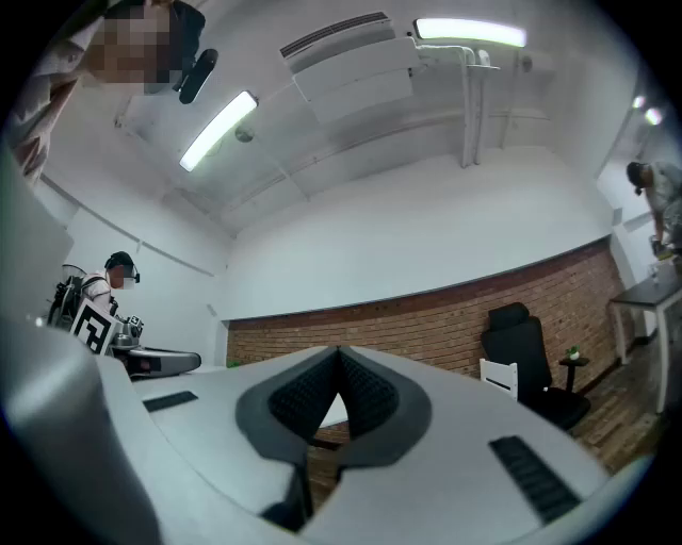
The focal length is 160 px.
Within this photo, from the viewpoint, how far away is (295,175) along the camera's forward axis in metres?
1.94

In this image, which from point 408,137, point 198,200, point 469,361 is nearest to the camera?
point 469,361

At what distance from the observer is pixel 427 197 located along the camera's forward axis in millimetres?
1493

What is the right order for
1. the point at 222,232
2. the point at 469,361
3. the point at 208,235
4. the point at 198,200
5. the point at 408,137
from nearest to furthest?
the point at 469,361 → the point at 408,137 → the point at 198,200 → the point at 208,235 → the point at 222,232

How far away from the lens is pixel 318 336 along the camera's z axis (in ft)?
5.12

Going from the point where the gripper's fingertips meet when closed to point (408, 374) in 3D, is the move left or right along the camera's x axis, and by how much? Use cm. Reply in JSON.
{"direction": "right", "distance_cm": 3.9}

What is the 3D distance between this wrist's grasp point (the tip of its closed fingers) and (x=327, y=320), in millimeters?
1557

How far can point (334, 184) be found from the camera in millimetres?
2105

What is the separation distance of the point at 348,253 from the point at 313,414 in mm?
1563

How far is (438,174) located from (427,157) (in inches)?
14.60

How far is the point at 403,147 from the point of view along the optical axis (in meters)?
1.61

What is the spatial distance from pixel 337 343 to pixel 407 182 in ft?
6.29

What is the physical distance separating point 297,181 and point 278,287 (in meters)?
1.47

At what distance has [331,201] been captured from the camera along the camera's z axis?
2027 millimetres

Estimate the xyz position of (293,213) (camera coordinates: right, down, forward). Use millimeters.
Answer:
(-724, -839, 2268)

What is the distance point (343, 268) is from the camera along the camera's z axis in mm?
1578

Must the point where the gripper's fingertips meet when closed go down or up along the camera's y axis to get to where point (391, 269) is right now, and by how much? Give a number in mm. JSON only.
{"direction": "up", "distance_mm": 51}

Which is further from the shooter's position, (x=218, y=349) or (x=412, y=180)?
(x=218, y=349)

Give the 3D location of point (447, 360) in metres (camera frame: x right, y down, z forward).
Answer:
(0.831, 0.721, 1.042)

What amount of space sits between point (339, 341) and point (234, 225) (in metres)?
2.81

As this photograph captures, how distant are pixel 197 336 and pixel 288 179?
2577 millimetres

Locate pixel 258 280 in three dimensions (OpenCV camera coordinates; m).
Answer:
(-1.139, 0.149, 2.039)

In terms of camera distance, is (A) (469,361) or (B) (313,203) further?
(B) (313,203)

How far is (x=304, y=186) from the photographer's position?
6.932 ft

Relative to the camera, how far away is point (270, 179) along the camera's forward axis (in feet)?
6.45

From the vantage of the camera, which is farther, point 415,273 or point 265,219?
point 265,219

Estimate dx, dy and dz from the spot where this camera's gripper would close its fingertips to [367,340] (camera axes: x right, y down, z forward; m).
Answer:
(0.230, 0.581, 1.257)
